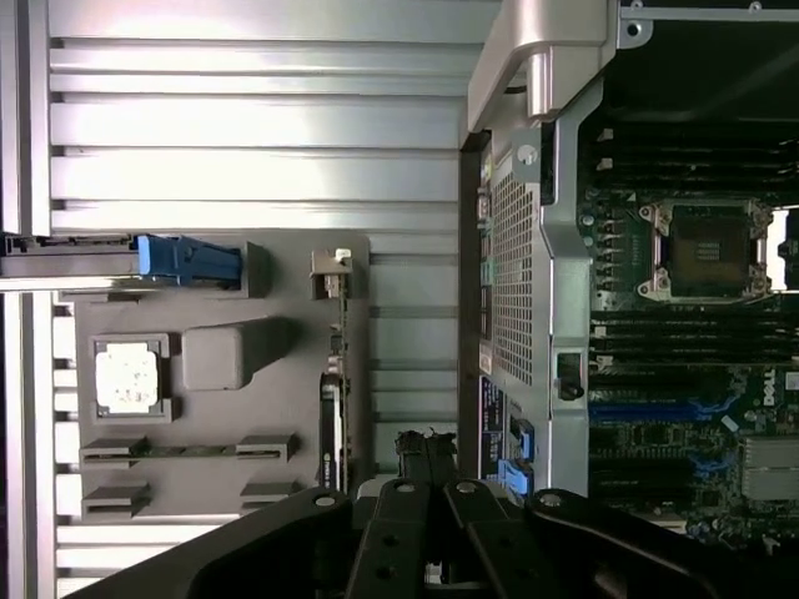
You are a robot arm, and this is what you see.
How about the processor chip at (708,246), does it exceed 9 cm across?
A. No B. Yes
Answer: A
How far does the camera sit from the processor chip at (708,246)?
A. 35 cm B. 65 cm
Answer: A
